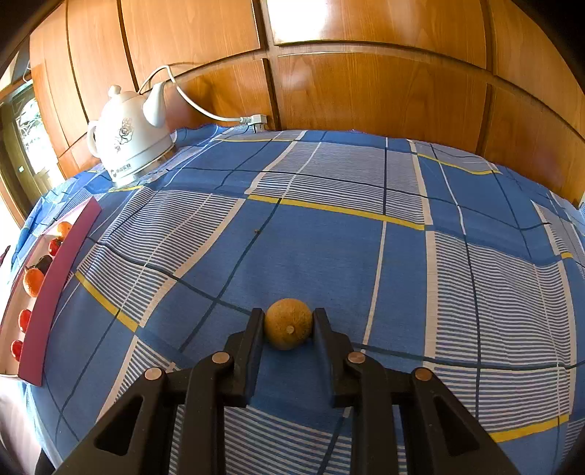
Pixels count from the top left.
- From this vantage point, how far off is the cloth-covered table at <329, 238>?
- About 6.5 inches.
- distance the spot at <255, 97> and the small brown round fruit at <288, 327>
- About 16.4 inches.
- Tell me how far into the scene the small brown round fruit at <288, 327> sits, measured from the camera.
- About 4.1 inches.
